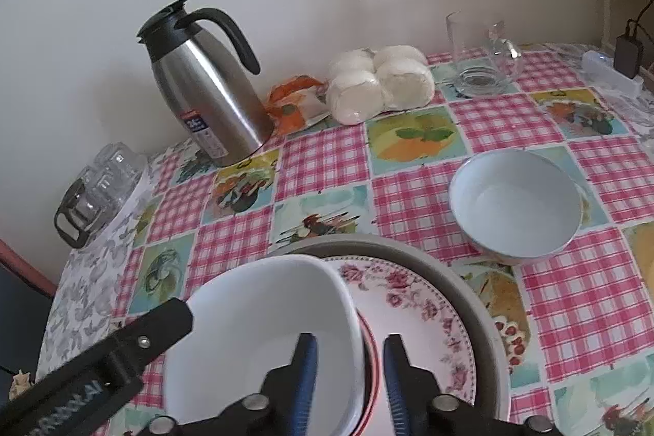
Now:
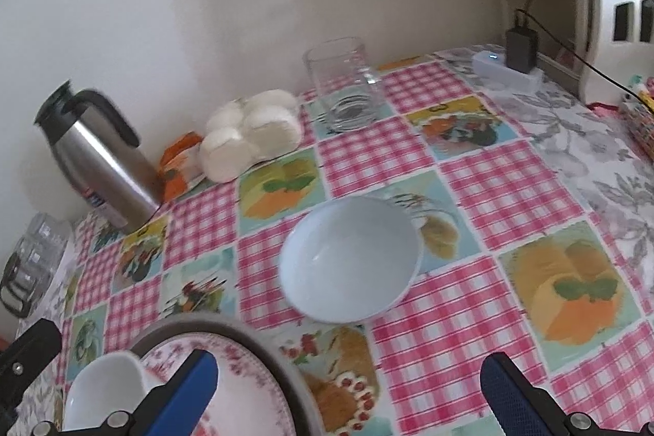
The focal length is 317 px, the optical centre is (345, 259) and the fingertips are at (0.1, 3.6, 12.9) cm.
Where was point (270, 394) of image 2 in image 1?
[442, 325]
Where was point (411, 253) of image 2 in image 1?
[571, 206]
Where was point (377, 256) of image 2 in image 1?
[534, 207]
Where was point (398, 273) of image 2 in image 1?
[562, 224]
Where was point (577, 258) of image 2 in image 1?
out of view
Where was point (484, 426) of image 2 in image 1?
[614, 379]
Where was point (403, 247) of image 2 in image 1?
[561, 203]
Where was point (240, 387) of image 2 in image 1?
[397, 321]
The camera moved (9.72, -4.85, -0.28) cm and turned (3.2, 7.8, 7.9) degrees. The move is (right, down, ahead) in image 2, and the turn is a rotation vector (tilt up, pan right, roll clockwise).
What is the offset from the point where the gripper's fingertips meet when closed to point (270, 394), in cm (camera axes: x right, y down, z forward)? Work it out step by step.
In image 1: (442, 325)
Lens distortion: too large to triangulate
Estimated depth ≈ 20.9 cm
Right of the camera ≈ -5.5 cm
Down from the camera ≈ 9.7 cm
From the fingertips = (right, down, depth) - fingertips = (-5.5, 9.7, 20.9) - (0.1, 3.6, 12.9) = (-5.6, 6.1, 8.0) cm
Between the fingers? no
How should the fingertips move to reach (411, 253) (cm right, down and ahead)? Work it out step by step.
In image 1: (571, 206)
Lens distortion: too large to triangulate
Estimated depth ≈ 23.6 cm
Right of the camera = (x - centre x) · depth / focal length = (411 - 345) · 23.6 / 317 = 4.9 cm
Down from the camera = (y - centre y) · depth / focal length = (253 - 259) · 23.6 / 317 = -0.4 cm
From the fingertips = (right, down, depth) - fingertips = (4.9, -0.4, 23.6) - (0.1, 3.6, 12.9) = (4.8, -4.0, 10.7) cm
Between the fingers? no
